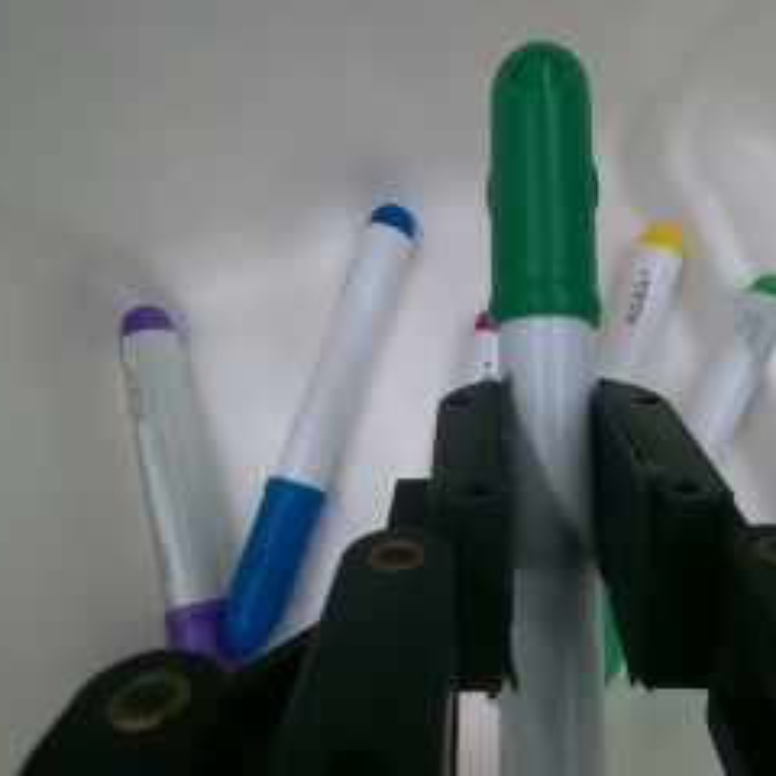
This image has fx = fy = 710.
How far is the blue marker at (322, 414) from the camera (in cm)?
20.0
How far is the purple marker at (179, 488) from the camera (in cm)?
19.4
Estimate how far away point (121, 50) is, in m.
0.142
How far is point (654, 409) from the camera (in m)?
0.095
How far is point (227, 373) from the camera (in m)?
0.215
